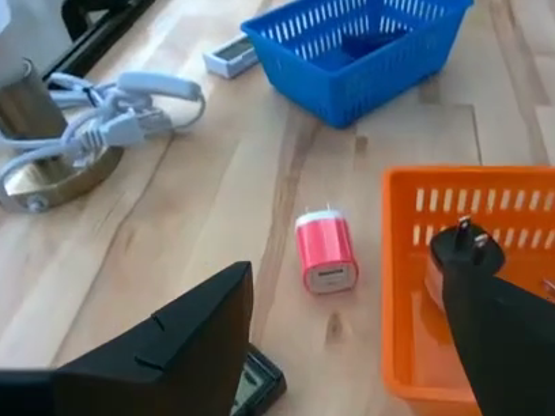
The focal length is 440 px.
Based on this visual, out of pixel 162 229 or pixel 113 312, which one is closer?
pixel 113 312

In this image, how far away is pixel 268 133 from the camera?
1.116 ft

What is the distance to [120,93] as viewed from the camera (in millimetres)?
340

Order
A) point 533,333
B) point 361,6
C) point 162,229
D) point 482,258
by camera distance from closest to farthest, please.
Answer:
1. point 533,333
2. point 482,258
3. point 162,229
4. point 361,6

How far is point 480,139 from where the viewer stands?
30.2 centimetres

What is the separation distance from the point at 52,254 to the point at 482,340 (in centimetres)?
27.3

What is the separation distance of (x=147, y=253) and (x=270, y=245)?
76 mm

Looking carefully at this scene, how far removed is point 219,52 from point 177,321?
37.5 centimetres

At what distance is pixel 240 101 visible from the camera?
0.376 metres

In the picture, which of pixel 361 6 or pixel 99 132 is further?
pixel 361 6

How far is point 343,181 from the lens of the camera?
0.294 m

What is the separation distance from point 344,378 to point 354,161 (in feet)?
0.500

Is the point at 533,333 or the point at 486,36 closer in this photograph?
the point at 533,333

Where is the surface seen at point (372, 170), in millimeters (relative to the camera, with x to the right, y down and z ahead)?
(65, -26, 297)

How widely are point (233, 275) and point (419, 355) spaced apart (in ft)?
0.477

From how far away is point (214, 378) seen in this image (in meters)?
0.079

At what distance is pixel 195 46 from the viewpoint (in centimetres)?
45.3

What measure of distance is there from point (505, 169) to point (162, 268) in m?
0.195

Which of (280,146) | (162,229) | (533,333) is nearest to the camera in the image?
(533,333)

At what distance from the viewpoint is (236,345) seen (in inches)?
3.58

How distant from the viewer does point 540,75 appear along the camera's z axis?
1.128 ft

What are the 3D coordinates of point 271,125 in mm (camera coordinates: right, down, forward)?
(-4, -65, 348)

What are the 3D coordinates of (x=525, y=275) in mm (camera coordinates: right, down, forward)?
(130, 35, 221)
